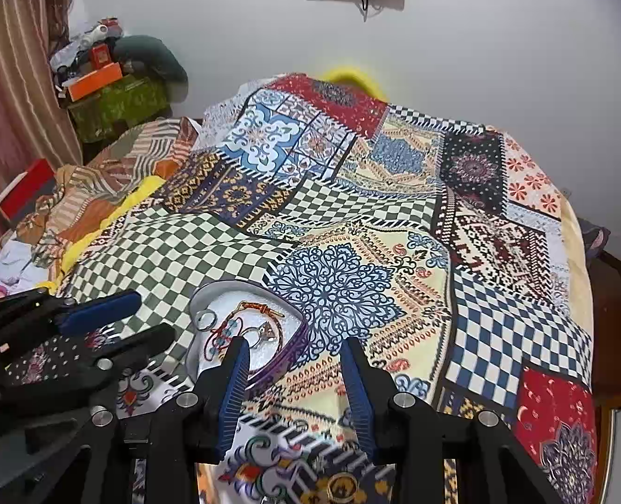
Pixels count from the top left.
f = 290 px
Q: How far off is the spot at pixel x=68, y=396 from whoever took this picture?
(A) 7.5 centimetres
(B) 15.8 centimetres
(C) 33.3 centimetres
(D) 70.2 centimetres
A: A
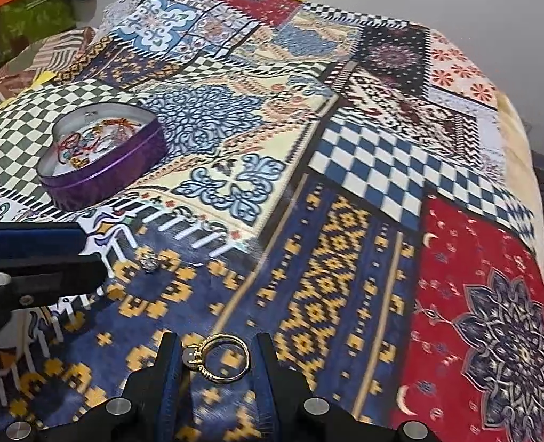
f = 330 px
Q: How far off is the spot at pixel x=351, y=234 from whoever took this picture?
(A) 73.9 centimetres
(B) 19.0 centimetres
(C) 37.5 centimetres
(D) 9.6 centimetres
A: B
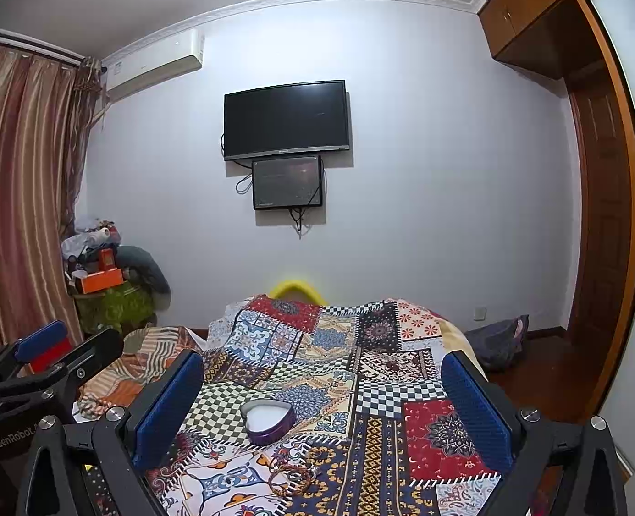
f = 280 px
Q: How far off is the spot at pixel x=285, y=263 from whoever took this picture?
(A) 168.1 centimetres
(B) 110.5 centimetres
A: A
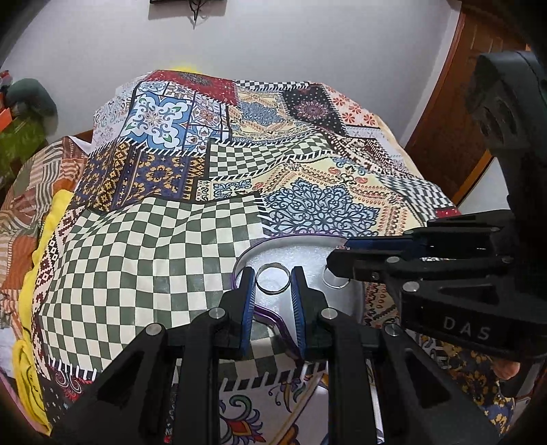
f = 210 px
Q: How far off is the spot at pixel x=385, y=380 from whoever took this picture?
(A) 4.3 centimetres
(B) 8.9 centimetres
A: A
